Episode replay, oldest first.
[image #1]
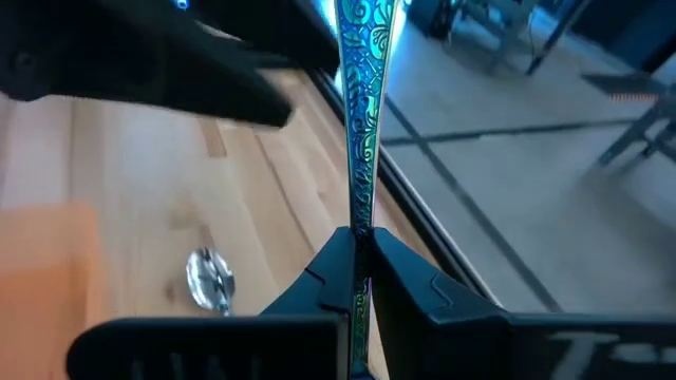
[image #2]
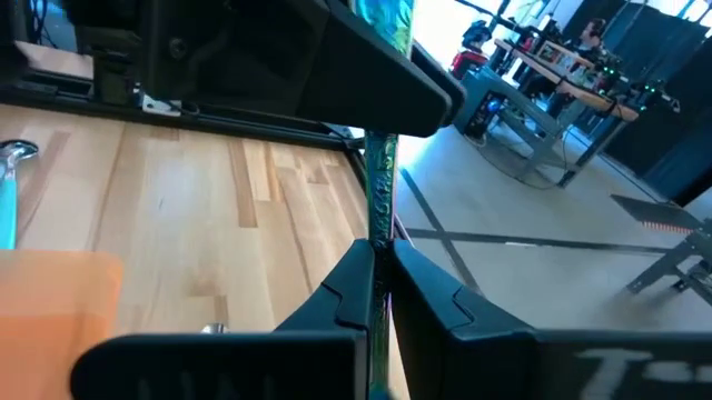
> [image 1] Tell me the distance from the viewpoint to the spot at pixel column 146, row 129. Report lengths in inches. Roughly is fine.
17
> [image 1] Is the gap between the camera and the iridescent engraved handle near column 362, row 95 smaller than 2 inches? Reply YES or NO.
NO
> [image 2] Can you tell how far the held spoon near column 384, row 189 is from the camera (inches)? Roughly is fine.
4
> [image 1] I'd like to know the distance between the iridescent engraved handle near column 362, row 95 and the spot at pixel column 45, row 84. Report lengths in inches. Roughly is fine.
4
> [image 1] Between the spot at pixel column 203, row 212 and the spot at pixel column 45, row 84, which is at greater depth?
spot at pixel column 203, row 212
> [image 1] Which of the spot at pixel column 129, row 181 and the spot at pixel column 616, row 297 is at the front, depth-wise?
spot at pixel column 129, row 181
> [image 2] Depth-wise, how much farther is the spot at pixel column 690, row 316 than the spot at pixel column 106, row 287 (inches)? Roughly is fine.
89
